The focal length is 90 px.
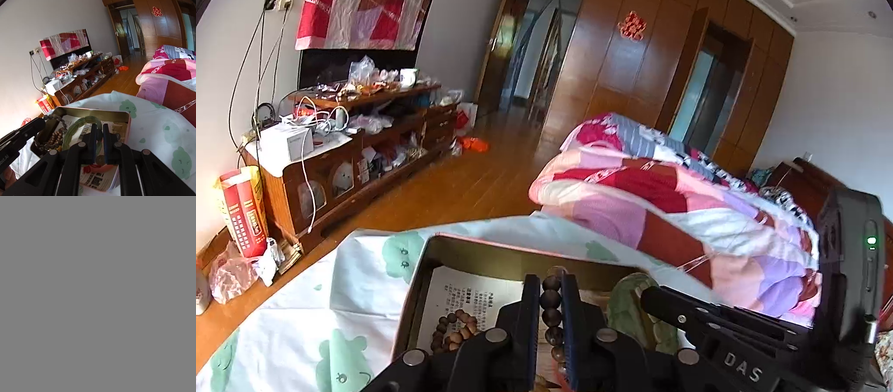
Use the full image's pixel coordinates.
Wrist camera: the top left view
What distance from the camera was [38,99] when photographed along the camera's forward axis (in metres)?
1.215

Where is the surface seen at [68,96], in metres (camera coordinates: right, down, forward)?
(-0.392, -0.015, 1.194)

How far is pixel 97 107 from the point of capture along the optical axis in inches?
10.64

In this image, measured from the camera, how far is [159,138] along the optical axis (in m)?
0.142

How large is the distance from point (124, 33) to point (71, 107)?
382.5 centimetres

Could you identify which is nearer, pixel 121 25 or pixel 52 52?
pixel 52 52

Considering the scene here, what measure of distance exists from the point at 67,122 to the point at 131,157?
0.223m

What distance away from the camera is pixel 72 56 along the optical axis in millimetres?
1314

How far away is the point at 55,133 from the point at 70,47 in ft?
4.959

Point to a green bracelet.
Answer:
(77, 125)

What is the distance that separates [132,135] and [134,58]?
334.2 cm

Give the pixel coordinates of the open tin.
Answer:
(127, 122)

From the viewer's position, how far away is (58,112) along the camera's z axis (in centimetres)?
25.3

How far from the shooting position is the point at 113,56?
241.3 cm

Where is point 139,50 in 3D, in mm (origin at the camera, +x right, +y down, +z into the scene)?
(1810, -2121, 3372)

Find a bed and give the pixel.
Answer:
[184,78]

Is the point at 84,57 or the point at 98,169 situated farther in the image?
the point at 84,57

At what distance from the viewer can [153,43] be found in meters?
1.977

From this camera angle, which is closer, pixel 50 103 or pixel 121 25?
pixel 50 103

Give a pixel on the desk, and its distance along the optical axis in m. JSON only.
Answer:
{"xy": [169, 132], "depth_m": 0.140}

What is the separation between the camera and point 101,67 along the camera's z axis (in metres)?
1.646
